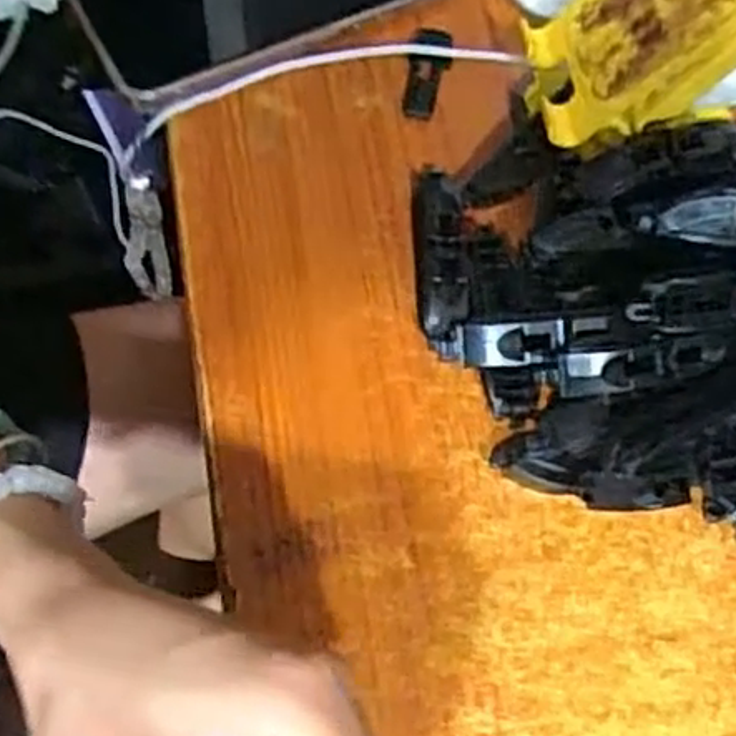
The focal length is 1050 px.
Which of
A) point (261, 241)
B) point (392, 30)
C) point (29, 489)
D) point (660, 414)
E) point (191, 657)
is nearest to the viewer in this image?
point (191, 657)

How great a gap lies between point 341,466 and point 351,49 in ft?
0.60

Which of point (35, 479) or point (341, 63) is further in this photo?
point (341, 63)

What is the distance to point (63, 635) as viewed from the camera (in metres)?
0.25

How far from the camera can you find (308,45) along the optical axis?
45.1cm

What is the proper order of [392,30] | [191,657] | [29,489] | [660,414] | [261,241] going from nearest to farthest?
[191,657] < [29,489] < [660,414] < [261,241] < [392,30]

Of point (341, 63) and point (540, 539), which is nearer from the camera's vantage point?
point (540, 539)

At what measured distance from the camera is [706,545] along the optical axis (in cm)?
39.4

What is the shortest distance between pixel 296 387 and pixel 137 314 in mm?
164

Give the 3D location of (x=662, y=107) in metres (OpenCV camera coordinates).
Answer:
(0.121, -0.108, 0.440)

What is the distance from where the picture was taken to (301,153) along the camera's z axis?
442 mm

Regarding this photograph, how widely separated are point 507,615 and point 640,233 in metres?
0.15

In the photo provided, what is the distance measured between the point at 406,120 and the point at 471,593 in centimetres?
20.6

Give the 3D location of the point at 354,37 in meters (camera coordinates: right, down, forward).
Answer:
(-0.006, -0.145, 0.463)

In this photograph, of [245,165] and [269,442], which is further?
[245,165]

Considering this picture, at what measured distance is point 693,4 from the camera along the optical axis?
0.40m

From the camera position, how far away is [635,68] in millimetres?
410

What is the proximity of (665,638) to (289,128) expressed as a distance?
9.92 inches

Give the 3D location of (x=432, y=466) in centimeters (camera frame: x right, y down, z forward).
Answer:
(2.4, 3.7, 39.4)

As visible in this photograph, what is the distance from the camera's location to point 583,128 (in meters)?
0.43

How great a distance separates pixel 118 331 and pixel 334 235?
15.5 cm

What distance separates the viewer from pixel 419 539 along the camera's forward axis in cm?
38.2

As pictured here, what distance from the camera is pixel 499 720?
359mm
